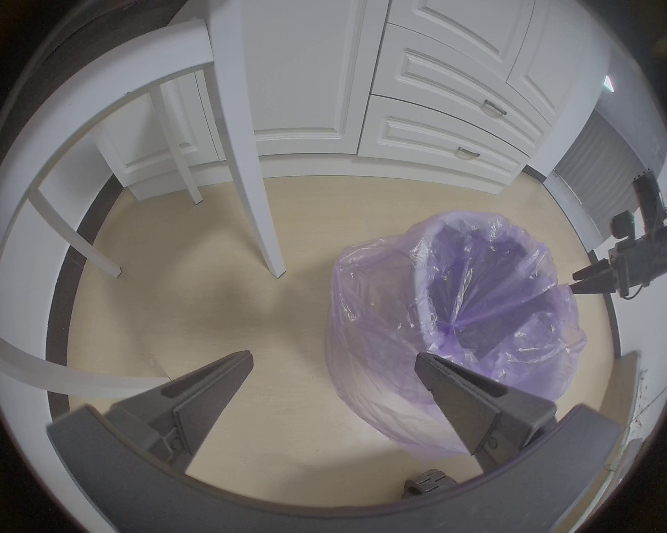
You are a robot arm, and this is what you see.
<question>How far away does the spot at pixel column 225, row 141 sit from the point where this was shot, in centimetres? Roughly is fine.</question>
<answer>The camera is 13 cm from the spot at pixel column 225, row 141.</answer>
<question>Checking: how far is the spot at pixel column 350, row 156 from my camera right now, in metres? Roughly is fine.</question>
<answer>The camera is 0.49 m from the spot at pixel column 350, row 156.</answer>
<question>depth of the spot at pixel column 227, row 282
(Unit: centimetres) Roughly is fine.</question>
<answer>Roughly 35 cm.</answer>
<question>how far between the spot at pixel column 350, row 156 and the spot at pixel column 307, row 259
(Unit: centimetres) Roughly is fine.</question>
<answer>About 35 cm.</answer>
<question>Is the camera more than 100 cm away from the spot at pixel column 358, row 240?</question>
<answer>nope</answer>
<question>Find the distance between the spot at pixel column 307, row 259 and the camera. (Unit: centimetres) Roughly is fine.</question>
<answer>I'd estimate 40 cm.</answer>
